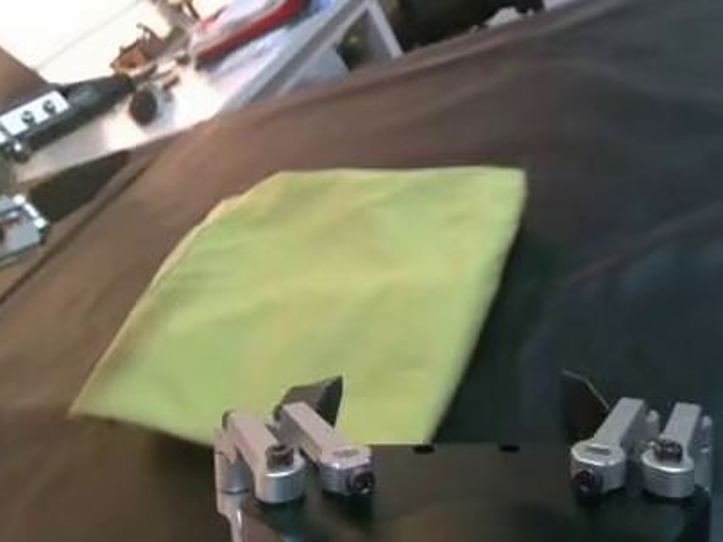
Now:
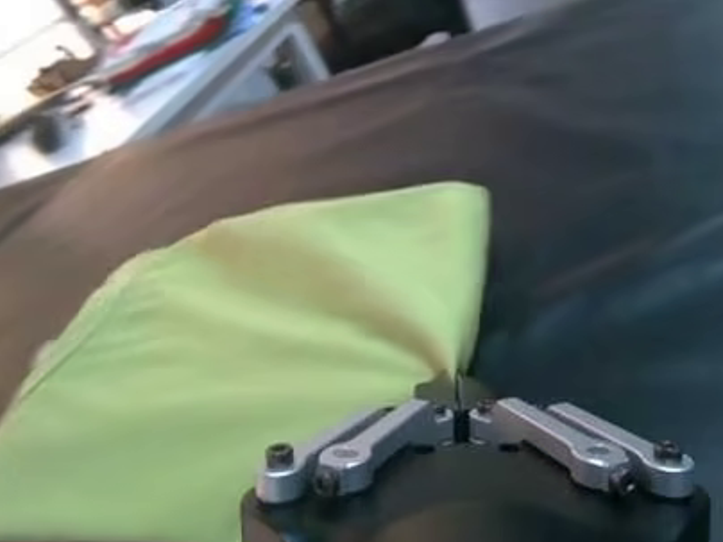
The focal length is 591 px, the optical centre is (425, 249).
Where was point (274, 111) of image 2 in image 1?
[358, 84]
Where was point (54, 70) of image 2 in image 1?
[135, 48]
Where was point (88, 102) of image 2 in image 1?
[175, 77]
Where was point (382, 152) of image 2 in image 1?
[465, 122]
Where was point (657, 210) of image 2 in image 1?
out of view
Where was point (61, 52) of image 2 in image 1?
[141, 30]
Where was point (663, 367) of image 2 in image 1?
out of view
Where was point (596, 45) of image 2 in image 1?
[678, 18]
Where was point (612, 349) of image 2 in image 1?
[688, 297]
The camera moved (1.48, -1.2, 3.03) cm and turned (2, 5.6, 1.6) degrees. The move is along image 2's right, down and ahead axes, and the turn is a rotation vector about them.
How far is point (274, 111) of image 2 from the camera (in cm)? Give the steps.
Same point in image 1: (358, 84)
Lens distortion: small
Corrected for the turn = (358, 84) rotated by (-2, -5.6, -1.6) degrees = (295, 106)
Disparity in x = 295 - 274 = 21 px
Pixels from centre = 295 - 425 = -130 px
Depth = (focal length * move right - pixels from centre * move ahead) / disparity = (591 * 1.48 - (-130) * 3.03) / 21 = (874.68 - (-393.9)) / 21 = 1268.58 / 21 = 60.4 cm
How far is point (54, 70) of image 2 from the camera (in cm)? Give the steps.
Same point in image 1: (135, 48)
Lens distortion: small
Corrected for the turn = (135, 48) rotated by (-2, -5.6, -1.6) degrees = (58, 70)
Disparity in x = 58 - 54 = 4 px, too small to triangulate
Depth by eye ≈ 344.5 cm
